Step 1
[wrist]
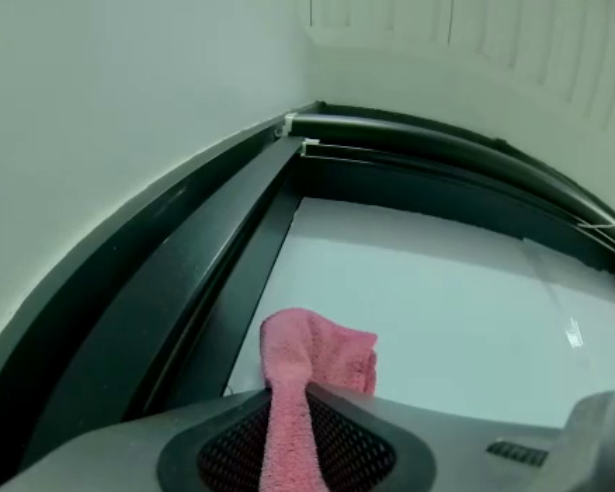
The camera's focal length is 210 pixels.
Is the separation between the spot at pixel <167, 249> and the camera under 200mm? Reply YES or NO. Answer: YES.
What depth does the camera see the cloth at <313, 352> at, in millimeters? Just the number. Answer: 109
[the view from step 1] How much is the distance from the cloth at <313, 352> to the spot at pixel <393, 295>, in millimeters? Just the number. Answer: 106
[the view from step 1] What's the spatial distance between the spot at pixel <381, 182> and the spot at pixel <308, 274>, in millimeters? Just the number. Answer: 175
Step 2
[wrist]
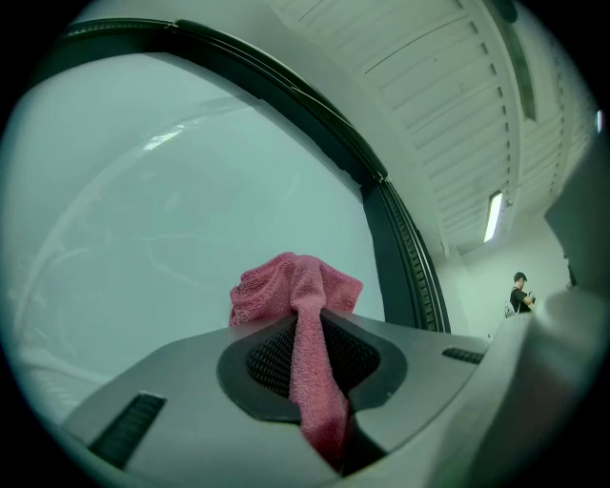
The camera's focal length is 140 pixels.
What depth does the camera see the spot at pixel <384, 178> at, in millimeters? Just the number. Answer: 435
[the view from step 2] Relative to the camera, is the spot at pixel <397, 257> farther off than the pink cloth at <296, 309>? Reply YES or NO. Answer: YES.
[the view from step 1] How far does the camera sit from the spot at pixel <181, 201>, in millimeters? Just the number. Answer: 138
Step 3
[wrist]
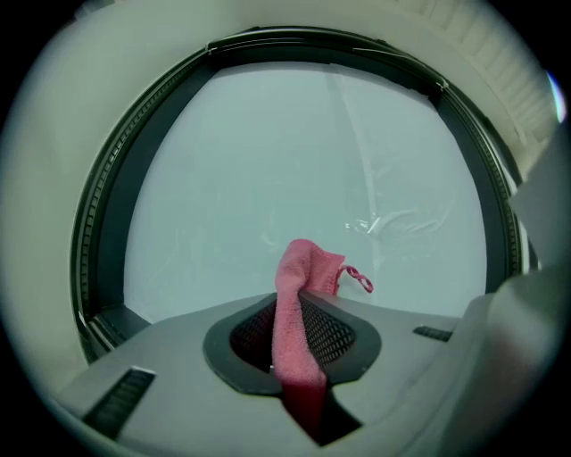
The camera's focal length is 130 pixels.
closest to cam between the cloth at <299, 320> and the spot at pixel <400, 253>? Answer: cloth at <299, 320>
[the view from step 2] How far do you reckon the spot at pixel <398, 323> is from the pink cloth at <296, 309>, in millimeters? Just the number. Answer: 209
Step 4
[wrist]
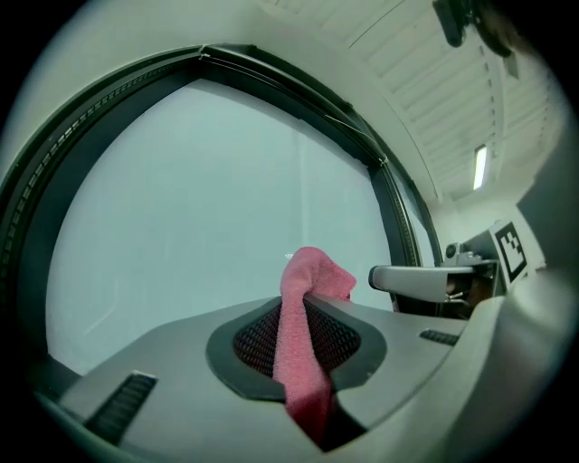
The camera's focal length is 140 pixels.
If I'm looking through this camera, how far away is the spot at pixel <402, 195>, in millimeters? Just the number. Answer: 487
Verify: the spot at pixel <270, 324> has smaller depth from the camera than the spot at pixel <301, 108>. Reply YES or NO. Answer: YES.
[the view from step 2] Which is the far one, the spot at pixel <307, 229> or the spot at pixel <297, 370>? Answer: spot at pixel <307, 229>
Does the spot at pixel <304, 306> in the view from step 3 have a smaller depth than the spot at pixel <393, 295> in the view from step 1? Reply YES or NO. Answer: YES.
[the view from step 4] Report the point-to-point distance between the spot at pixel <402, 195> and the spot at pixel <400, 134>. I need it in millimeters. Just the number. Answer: 1467
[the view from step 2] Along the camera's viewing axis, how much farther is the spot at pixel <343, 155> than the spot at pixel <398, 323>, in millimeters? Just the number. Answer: 200
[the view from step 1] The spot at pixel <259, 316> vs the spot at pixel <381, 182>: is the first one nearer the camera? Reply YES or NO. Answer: YES.
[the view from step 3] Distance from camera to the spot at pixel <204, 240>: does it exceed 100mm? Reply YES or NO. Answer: YES.
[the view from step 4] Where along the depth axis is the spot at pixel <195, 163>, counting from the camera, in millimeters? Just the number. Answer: 186
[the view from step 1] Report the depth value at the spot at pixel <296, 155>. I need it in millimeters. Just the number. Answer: 228
